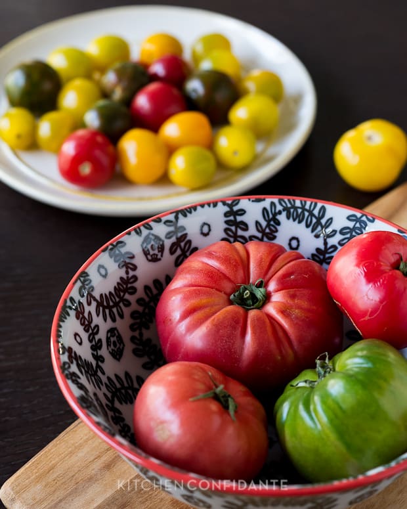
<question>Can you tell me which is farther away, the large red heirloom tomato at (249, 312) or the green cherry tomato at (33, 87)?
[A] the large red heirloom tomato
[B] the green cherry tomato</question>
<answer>[B]</answer>
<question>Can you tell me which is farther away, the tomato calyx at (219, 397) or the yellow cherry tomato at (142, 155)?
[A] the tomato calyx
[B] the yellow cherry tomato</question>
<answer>[B]</answer>
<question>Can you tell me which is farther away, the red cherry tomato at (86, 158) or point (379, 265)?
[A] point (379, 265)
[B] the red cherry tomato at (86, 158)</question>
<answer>[B]</answer>
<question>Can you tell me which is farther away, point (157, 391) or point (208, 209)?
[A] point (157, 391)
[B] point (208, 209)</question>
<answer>[B]</answer>
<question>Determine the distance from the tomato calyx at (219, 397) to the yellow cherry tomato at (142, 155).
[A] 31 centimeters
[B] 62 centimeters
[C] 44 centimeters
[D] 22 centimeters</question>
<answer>[D]</answer>
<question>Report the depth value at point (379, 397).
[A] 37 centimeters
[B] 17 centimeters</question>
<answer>[A]</answer>
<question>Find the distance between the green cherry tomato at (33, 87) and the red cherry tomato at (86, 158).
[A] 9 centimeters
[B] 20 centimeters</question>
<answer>[A]</answer>
